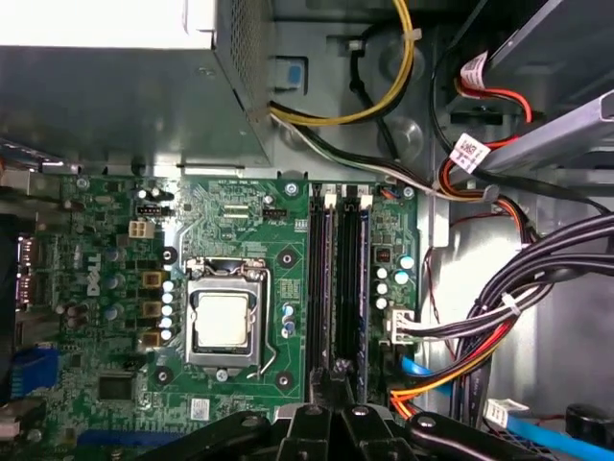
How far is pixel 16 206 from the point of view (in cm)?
20.4

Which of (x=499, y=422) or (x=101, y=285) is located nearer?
(x=499, y=422)

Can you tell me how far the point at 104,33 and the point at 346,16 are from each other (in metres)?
0.19

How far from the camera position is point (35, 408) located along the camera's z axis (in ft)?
0.74

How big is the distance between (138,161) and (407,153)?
17.3 centimetres

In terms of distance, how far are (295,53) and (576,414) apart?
28.0 cm

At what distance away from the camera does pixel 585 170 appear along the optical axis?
19.6cm

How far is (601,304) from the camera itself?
254 mm

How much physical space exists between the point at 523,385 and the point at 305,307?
15.6 centimetres

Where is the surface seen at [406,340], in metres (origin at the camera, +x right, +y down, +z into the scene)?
(0.056, 0.058, 0.210)

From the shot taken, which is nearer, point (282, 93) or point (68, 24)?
point (68, 24)

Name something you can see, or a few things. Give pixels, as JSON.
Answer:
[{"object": "cables", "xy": [499, 318]}]

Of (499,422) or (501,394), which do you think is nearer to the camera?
(499,422)

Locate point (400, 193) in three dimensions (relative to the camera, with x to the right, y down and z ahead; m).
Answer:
(0.059, -0.026, 0.236)

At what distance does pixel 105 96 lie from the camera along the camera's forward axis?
13.2 cm

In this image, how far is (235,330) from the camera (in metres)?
0.23

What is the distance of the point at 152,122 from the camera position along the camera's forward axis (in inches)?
6.32

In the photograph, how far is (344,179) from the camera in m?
0.24
